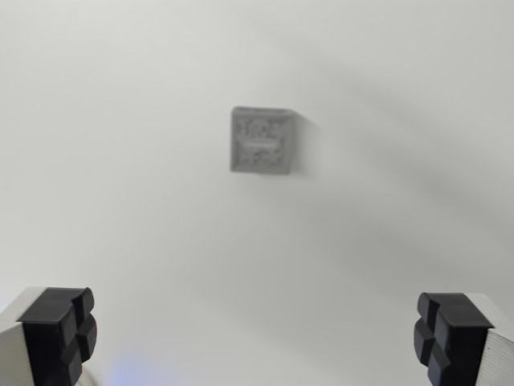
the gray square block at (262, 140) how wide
52 millimetres

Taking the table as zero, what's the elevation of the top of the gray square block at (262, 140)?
47 millimetres

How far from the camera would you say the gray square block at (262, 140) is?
357 millimetres

